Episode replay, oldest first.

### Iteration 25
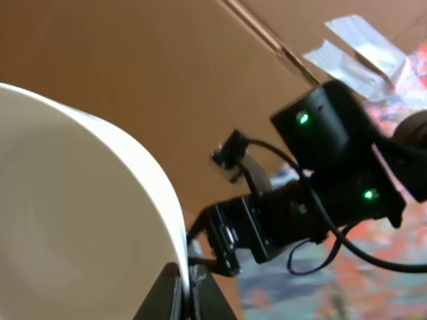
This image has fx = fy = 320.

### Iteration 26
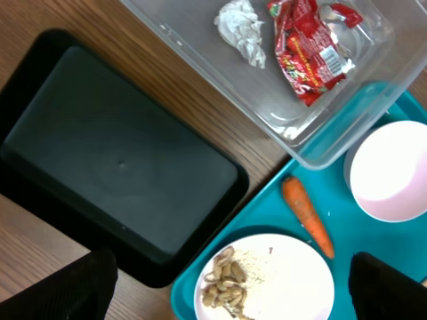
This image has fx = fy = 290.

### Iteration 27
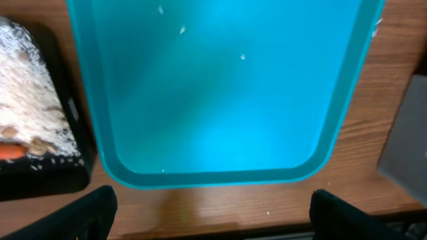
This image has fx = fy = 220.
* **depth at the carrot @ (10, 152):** 241 mm
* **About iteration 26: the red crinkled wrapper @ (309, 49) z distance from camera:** 315 mm
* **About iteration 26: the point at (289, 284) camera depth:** 387 mm
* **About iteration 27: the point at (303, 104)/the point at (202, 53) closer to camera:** The point at (202, 53)
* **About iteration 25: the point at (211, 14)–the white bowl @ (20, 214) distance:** 567 mm
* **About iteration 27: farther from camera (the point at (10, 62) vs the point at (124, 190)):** The point at (124, 190)
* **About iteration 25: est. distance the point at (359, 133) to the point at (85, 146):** 239 mm
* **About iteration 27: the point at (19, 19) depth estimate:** 202 mm
